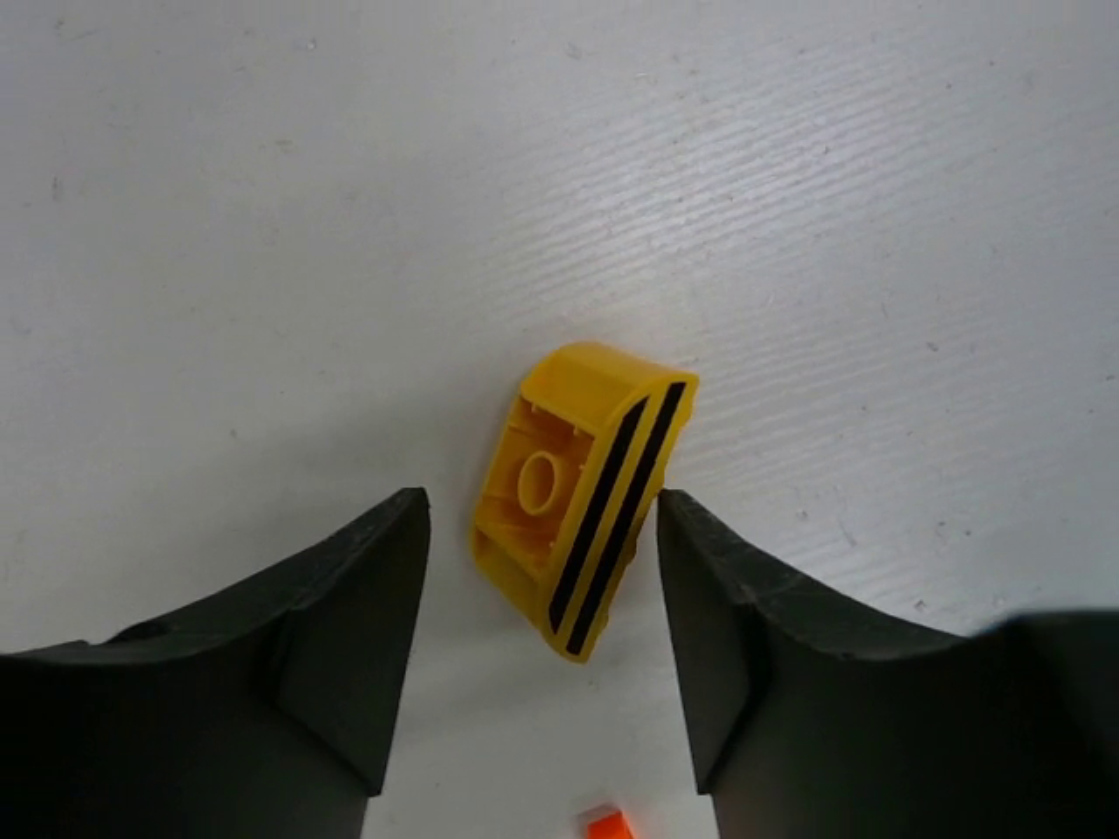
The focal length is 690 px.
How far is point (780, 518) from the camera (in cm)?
16.4
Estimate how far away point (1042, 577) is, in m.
0.168
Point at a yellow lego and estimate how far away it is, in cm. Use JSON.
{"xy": [600, 415], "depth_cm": 13.2}
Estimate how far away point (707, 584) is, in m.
0.097
